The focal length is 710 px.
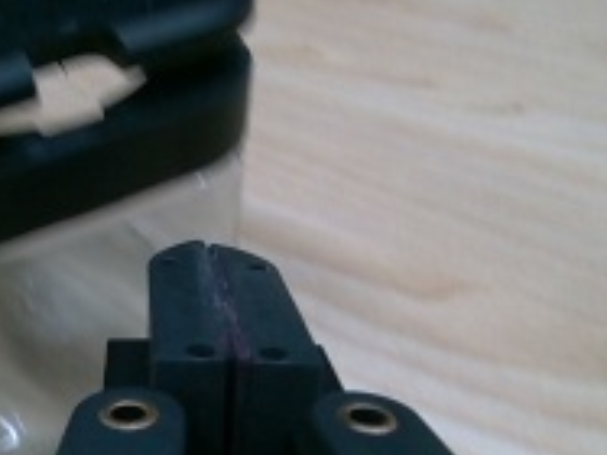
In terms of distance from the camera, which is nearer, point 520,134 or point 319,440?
point 319,440

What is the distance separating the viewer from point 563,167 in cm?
25.1

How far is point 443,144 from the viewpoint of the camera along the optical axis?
25.5 centimetres

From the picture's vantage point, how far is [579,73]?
0.976 ft

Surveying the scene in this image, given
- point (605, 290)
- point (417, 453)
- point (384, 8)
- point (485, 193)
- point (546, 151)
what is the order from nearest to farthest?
point (417, 453) < point (605, 290) < point (485, 193) < point (546, 151) < point (384, 8)

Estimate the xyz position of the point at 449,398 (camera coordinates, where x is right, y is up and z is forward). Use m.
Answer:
(0.033, -0.040, 0.175)

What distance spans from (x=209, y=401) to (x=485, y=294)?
0.451 feet

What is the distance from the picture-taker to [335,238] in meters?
0.21

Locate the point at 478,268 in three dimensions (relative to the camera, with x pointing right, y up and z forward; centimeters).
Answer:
(4.7, -1.2, 21.0)

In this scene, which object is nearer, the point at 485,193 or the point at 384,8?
the point at 485,193

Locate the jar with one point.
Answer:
[27, 167]

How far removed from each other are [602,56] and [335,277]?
16.9cm

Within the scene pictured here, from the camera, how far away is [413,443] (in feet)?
0.23

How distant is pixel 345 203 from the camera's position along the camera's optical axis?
0.23 metres

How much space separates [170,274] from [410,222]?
13.6cm

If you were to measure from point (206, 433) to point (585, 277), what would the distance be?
0.16 metres

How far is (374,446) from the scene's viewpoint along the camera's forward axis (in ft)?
0.23

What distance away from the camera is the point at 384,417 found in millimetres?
75
